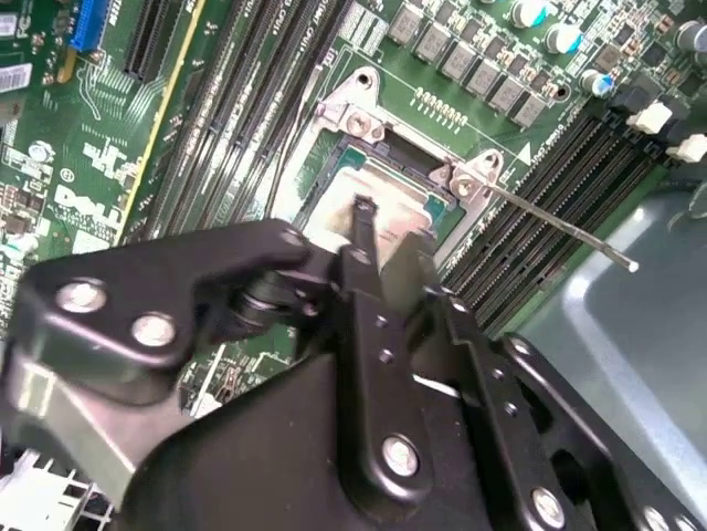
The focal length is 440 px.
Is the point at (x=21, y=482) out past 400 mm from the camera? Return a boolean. False
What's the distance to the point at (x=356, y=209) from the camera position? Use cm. 15.6 cm.
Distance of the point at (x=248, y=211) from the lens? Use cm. 17.4 cm.
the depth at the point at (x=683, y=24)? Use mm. 142 mm.
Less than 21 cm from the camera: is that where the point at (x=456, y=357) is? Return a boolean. True
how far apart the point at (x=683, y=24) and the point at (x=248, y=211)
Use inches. 6.5 in.
